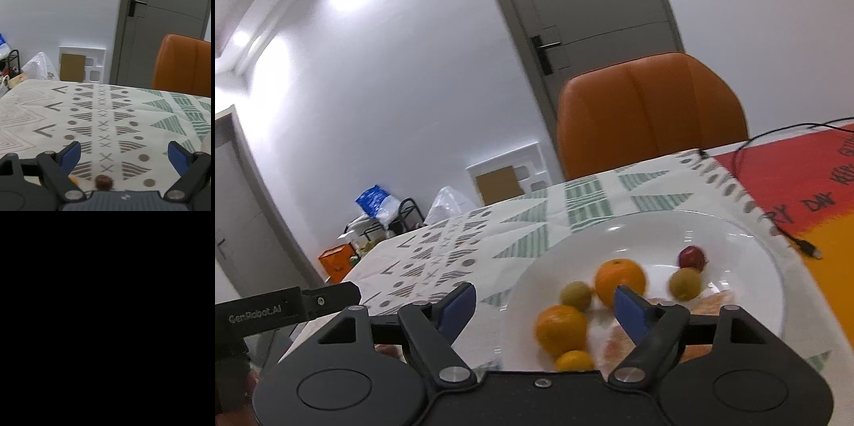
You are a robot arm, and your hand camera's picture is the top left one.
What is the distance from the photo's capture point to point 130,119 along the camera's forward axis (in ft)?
1.189

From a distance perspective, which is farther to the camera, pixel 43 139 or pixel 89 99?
pixel 89 99

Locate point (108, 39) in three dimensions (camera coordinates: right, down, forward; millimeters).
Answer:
(14, -619, 1556)

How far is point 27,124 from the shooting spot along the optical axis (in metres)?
0.322

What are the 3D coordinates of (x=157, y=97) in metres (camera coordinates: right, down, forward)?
(0.141, -0.021, 0.460)

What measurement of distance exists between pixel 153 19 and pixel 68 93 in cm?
135.6

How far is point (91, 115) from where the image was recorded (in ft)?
1.217

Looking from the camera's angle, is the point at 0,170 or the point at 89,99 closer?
the point at 0,170

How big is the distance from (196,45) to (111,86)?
0.518 metres

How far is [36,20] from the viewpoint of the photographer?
1.466 m

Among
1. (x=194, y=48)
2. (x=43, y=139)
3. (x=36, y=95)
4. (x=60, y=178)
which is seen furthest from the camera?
(x=194, y=48)

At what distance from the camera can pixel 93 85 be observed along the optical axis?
0.492 meters

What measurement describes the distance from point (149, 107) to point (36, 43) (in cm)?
155.6

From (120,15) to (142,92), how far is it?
1232 mm

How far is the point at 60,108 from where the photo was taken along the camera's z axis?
379mm

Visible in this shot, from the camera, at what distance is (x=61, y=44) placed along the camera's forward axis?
1.590 meters

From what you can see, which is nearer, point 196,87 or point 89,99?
point 89,99

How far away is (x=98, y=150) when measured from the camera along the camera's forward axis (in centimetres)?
27.6

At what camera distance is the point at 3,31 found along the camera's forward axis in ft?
4.957

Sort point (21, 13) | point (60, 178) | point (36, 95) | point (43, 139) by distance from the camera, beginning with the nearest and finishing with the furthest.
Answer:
point (60, 178), point (43, 139), point (36, 95), point (21, 13)

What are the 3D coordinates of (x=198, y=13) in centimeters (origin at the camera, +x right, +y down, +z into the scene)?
(87.9, -90.0, 135.2)

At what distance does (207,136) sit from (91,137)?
0.214m
